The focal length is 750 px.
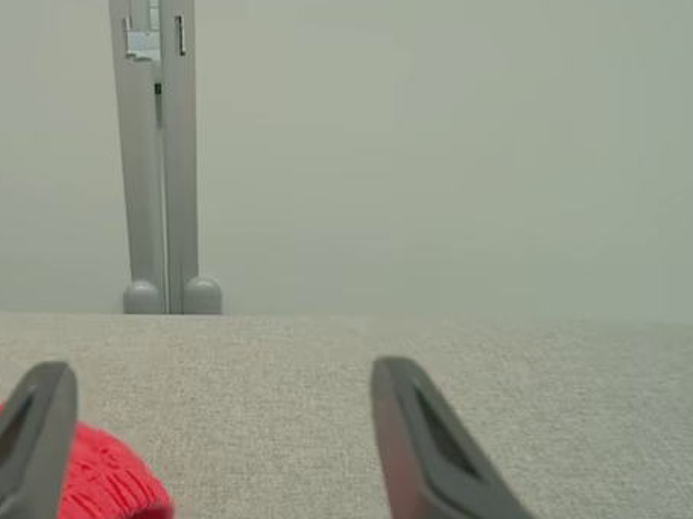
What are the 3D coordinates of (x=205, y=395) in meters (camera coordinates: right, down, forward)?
(-0.064, 0.062, 0.333)

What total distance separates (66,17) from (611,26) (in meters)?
0.467

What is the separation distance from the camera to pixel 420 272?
774 millimetres

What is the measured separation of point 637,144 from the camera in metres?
0.751

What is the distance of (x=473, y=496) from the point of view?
8.6 cm

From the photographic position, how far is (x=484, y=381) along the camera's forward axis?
0.376 m

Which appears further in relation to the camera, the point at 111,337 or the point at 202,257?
the point at 202,257

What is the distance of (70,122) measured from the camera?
659mm

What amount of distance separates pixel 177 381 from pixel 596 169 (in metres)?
0.530

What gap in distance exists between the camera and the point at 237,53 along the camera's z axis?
2.193 feet

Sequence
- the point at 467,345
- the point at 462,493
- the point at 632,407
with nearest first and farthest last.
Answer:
the point at 462,493 → the point at 632,407 → the point at 467,345

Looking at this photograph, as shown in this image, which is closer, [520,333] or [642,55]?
[520,333]

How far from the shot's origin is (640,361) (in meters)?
0.414

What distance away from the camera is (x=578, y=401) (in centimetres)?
36.8

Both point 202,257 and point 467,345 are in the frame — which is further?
point 202,257

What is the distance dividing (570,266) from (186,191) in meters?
0.385

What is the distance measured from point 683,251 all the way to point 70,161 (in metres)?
0.597

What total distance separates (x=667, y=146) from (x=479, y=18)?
0.708 ft

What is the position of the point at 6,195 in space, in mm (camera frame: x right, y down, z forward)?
(-322, -64, 673)

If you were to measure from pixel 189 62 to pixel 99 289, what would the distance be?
0.238 m

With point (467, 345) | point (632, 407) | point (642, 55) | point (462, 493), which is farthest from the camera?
point (642, 55)

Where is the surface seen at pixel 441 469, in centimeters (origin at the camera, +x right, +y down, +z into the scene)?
(1.1, 2.5, 9.0)

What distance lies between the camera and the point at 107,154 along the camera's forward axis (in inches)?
26.58
